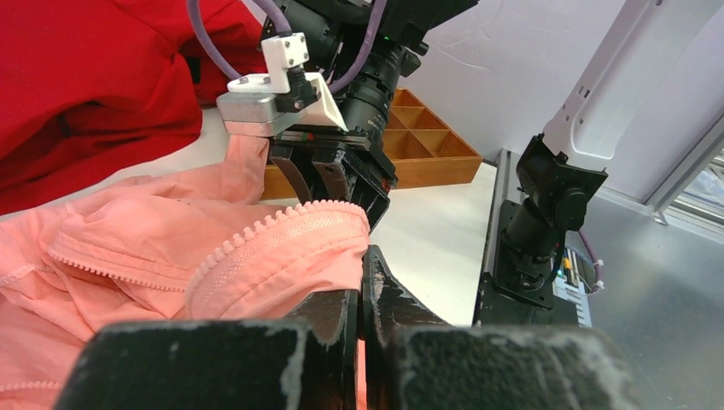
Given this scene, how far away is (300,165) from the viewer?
277 mm

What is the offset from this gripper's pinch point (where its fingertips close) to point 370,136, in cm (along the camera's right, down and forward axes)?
(0.4, -6.9, 11.5)

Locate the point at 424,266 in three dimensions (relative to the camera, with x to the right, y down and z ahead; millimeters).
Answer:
(66, 70, 429)

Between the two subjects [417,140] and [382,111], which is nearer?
[382,111]

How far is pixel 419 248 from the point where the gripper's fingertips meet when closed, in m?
0.310

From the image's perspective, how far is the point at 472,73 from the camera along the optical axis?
691mm

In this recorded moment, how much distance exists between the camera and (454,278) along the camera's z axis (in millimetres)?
423

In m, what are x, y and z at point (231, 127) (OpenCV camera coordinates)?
(-0.086, -0.049, 0.232)

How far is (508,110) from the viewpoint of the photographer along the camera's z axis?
705 millimetres

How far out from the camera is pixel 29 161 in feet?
1.204

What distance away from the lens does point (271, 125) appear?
8.56 inches

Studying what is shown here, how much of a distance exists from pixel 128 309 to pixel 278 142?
0.509ft

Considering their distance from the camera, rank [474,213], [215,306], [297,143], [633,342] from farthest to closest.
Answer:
[474,213] > [633,342] > [297,143] > [215,306]

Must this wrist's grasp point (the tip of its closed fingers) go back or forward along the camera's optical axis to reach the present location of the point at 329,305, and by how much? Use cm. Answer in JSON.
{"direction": "back", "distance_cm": 6.2}

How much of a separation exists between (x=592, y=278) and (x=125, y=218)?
0.524 meters

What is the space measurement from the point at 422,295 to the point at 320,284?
0.310 meters

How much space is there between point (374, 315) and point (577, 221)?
1.336 ft

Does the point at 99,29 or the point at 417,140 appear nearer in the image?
the point at 99,29

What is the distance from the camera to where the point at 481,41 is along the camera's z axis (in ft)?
2.158

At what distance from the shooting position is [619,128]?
1.185ft

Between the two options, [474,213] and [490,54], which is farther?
[490,54]

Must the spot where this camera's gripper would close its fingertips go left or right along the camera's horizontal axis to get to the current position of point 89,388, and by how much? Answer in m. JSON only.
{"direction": "left", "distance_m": 0.021}

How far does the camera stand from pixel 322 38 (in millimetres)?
280

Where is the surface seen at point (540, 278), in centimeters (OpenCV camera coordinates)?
(20.7, 8.7, 44.1)

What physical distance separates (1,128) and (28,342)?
7.62 inches

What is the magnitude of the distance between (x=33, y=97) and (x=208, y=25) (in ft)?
0.683

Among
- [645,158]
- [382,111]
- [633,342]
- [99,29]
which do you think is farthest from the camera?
[645,158]
